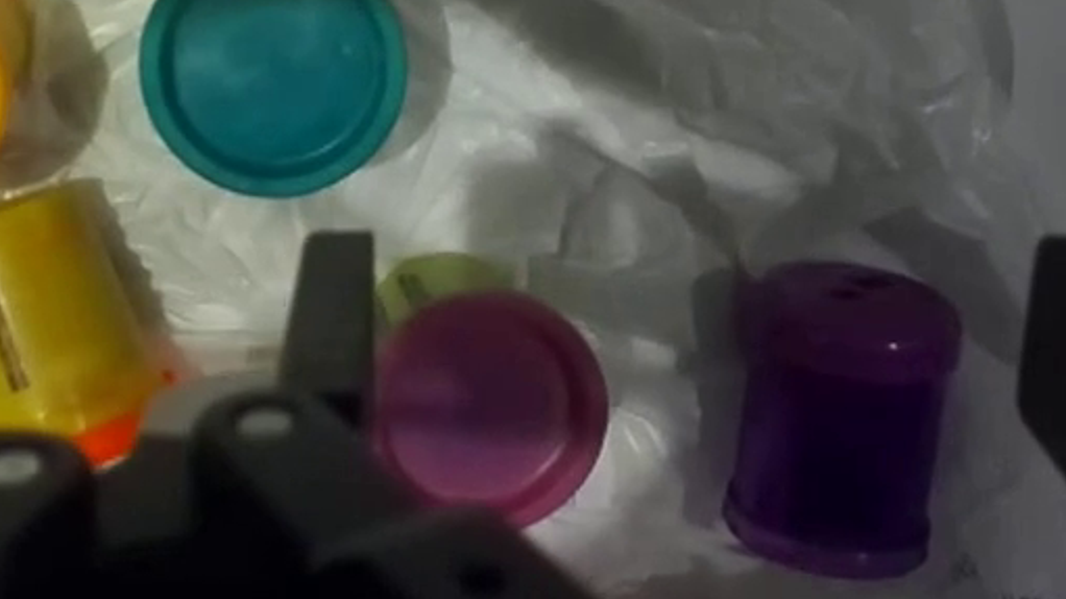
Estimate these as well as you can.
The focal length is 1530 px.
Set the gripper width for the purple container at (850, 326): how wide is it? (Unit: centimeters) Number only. 4.2
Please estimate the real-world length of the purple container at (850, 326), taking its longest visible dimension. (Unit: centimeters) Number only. 6.8
